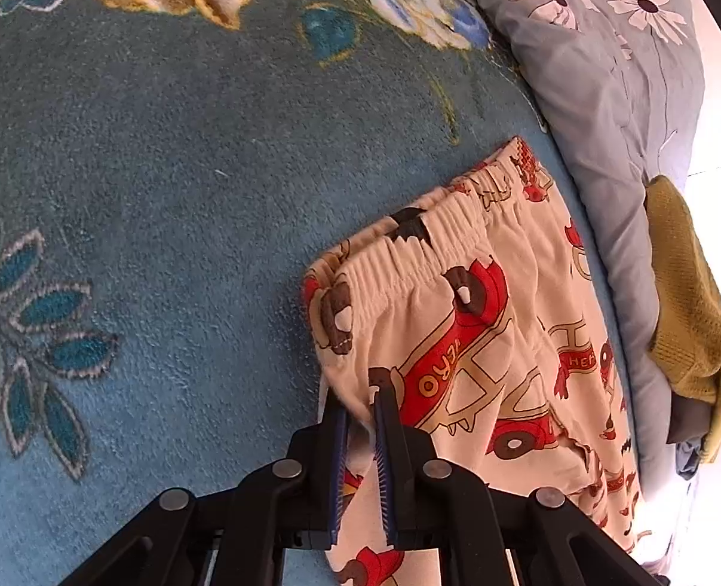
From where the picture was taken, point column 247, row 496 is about 0.066 meters away.
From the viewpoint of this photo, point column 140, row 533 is 0.051 meters away.
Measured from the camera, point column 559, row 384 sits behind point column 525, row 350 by 0.039 meters.
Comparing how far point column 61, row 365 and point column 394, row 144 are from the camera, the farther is point column 394, row 144.
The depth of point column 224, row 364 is 0.109 meters.
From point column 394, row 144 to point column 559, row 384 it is 0.182 meters.
